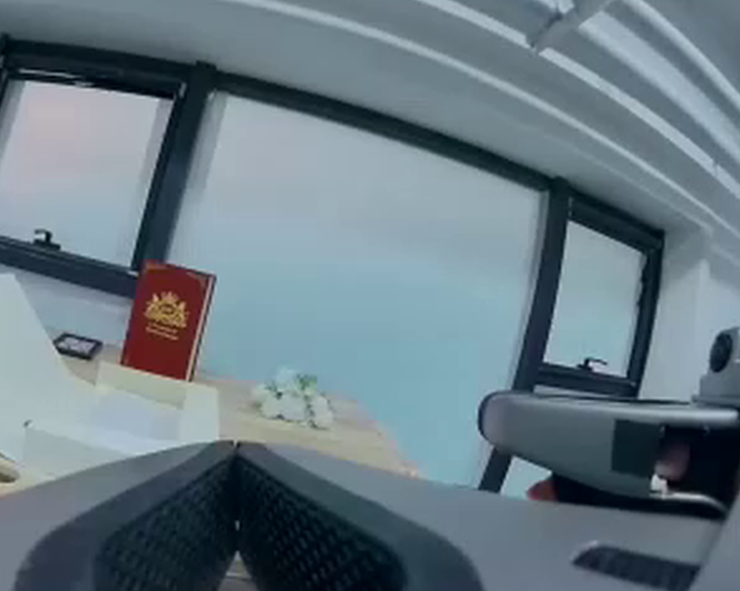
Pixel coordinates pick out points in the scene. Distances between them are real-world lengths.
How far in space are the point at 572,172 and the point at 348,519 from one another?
200.5 centimetres

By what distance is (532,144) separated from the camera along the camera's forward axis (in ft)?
5.144

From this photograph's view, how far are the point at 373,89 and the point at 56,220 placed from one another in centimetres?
132.7

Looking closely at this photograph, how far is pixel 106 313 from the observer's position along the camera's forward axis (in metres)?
1.173

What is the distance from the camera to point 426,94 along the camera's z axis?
133.6 cm

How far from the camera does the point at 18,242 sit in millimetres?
1003

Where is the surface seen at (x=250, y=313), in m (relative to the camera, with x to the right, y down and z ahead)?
(-0.446, 0.072, 1.402)

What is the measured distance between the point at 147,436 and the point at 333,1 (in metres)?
1.392

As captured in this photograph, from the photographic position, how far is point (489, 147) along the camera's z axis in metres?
1.679

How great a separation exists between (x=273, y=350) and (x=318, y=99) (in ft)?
3.345

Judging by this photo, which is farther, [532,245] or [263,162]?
[532,245]

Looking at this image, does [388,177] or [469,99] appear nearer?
[469,99]

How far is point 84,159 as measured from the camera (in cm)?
110.3

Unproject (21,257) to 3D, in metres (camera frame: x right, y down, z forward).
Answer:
(-1.264, -0.122, 1.008)

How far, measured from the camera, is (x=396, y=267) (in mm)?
1619

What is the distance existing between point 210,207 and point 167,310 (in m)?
0.703

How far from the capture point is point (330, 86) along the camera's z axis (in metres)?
1.351

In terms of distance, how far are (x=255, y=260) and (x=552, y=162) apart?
4.483ft

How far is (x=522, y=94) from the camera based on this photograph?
4.730 ft

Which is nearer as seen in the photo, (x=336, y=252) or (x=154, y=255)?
(x=154, y=255)

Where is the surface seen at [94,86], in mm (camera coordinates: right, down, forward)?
(-1010, -824, 1069)
